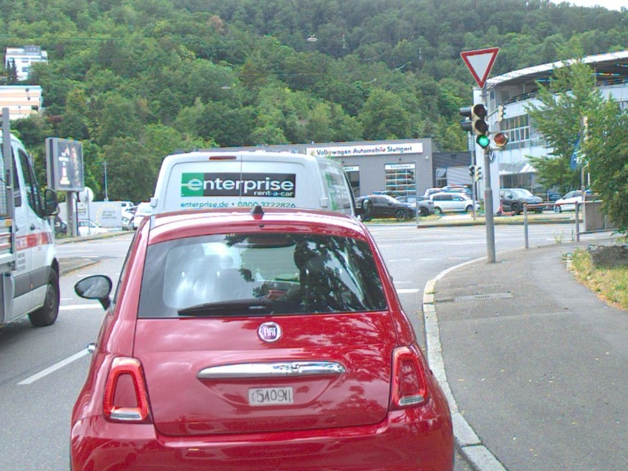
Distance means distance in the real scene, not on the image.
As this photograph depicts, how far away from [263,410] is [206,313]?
459mm

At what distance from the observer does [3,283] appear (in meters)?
10.5

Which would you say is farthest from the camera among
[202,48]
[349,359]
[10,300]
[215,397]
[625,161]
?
[202,48]

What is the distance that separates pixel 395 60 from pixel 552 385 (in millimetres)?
29991

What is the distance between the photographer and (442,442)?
4.10 m

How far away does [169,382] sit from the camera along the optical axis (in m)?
4.02

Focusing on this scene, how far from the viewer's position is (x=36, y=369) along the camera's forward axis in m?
9.67

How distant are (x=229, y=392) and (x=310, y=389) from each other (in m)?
0.32

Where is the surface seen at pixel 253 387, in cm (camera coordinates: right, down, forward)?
(-24, 57, 403)

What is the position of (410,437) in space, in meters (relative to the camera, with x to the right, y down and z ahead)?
(0.39, 0.77, 4.05)

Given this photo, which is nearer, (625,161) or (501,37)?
(625,161)

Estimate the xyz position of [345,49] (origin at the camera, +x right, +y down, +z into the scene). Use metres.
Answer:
(1.12, -6.40, 36.25)

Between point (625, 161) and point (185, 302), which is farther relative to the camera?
point (625, 161)

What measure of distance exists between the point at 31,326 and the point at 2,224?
2.89 m

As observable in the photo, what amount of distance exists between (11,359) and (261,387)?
272 inches

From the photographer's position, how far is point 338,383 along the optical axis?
402 centimetres

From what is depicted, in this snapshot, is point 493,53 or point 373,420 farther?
point 493,53

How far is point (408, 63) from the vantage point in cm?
3533

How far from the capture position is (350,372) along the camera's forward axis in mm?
4050

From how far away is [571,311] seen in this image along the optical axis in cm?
1128

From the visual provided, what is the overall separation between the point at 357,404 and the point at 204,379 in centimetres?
62

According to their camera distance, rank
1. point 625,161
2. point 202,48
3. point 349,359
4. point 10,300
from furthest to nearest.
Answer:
point 202,48 > point 625,161 > point 10,300 > point 349,359

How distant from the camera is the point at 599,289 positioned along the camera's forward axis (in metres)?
13.1
